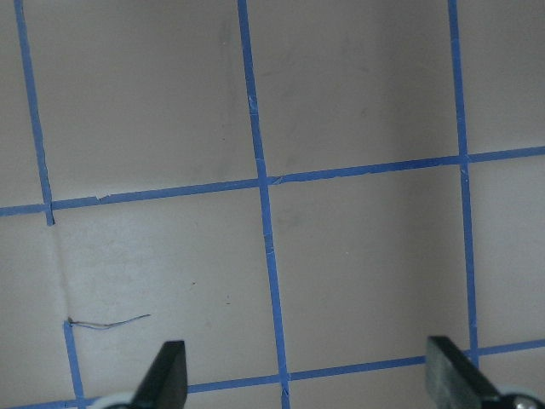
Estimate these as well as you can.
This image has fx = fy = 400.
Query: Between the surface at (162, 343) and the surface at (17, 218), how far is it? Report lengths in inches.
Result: roughly 8.7 in
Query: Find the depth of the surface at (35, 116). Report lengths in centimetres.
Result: Around 44.1 cm.
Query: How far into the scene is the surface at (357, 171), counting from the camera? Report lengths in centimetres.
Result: That's 46.4 cm.
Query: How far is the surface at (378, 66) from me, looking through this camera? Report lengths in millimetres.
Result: I'd say 453 mm.
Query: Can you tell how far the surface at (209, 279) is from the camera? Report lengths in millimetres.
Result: 468 mm.
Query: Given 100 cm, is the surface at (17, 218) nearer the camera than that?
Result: Yes
